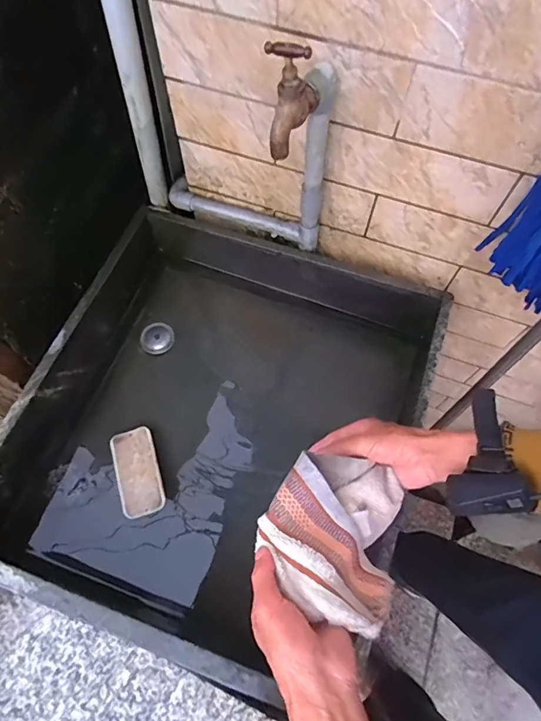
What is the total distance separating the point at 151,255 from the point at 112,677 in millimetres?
659

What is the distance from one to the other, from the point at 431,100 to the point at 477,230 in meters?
0.21

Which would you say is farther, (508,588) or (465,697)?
(465,697)

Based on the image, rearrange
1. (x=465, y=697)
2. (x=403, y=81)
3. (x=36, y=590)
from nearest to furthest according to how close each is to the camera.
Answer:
(x=403, y=81), (x=36, y=590), (x=465, y=697)

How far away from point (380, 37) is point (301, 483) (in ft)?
1.44

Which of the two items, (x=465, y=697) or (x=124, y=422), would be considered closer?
(x=124, y=422)

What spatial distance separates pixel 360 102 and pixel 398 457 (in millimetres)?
396

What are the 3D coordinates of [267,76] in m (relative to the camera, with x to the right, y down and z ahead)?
(-0.003, -0.326, 0.533)

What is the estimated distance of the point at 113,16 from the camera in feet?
1.66

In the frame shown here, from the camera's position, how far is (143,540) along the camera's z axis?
74.4cm

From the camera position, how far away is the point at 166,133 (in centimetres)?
69.5

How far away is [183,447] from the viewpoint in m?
0.80

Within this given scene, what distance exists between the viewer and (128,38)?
0.53 metres

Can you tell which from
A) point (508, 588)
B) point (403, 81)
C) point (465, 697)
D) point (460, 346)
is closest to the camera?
point (403, 81)

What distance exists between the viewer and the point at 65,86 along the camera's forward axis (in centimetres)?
77.0

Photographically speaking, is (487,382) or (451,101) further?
(487,382)

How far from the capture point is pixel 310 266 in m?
0.75

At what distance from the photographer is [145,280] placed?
2.908ft

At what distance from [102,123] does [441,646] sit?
139.7 cm

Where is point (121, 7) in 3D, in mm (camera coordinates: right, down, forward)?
(-160, -379, 501)

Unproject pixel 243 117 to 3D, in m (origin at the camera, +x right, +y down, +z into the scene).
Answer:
(-0.035, -0.313, 0.601)

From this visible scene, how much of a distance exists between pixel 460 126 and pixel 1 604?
844mm

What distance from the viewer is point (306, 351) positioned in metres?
0.89
